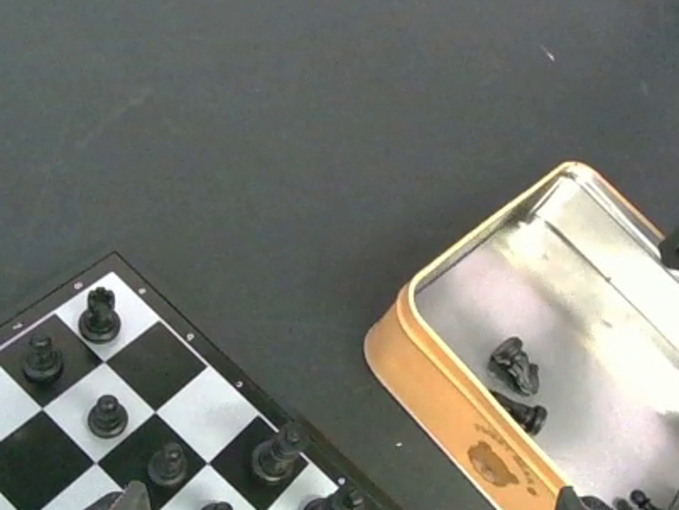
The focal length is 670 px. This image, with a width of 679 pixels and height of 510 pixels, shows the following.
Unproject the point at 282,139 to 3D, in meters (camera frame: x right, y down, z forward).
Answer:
(-0.035, -0.071, 0.415)

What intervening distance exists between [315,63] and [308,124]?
0.198 ft

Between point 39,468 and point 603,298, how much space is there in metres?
0.34

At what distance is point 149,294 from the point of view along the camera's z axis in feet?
1.02

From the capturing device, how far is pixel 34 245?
322mm

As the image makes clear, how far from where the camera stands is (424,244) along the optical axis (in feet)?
1.33

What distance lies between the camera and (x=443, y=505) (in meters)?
0.31

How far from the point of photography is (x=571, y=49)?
591 millimetres

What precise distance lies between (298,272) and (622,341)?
0.693ft

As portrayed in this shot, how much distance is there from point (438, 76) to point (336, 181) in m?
0.15

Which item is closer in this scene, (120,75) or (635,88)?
(120,75)

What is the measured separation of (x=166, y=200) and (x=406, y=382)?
0.16 m

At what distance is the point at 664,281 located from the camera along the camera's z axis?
0.41 meters

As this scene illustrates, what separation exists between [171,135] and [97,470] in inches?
7.90

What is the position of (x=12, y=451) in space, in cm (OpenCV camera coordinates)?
(-12.7, 7.6, 25.2)

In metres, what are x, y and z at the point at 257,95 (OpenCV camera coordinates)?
(-0.052, -0.101, 0.429)

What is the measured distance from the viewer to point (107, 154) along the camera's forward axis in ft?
1.20

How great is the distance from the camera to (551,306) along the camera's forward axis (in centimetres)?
40.7

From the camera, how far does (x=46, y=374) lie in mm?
269

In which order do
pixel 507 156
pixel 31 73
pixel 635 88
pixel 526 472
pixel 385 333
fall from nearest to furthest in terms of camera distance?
1. pixel 526 472
2. pixel 385 333
3. pixel 31 73
4. pixel 507 156
5. pixel 635 88

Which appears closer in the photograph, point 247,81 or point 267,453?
point 267,453

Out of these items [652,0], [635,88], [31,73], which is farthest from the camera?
[652,0]

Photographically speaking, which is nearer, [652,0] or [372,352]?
[372,352]
